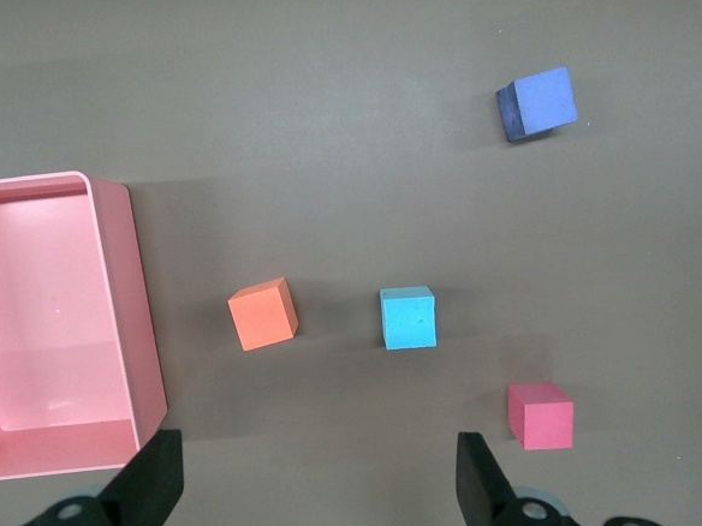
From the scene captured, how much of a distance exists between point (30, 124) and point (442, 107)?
19.32 inches

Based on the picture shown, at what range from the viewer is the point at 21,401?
0.600 metres

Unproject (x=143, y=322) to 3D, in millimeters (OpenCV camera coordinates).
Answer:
(-250, 72, 558)

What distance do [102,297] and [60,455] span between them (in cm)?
18.9

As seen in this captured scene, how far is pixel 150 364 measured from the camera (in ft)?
1.849

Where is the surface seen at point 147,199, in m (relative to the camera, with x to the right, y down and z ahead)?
(-0.248, -0.077, 0.566)

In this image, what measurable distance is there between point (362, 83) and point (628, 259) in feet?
1.291

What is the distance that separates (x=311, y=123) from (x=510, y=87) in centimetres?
22.6

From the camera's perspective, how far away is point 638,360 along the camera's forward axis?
1.965ft

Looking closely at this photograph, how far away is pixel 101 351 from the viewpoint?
59.0 centimetres

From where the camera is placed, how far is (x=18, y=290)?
1.895 ft

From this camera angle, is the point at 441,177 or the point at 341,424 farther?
the point at 341,424

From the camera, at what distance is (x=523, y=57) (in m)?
0.542

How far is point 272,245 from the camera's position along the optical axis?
1.886 feet

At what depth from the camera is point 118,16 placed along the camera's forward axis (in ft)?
1.752

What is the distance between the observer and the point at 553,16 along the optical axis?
53.5 cm

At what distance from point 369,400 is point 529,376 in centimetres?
21.0

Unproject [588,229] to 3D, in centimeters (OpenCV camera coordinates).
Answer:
(29.3, -4.1, 57.3)

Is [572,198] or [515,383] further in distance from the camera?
[515,383]

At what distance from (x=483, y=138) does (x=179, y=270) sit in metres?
0.405

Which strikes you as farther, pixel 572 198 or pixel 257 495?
pixel 257 495
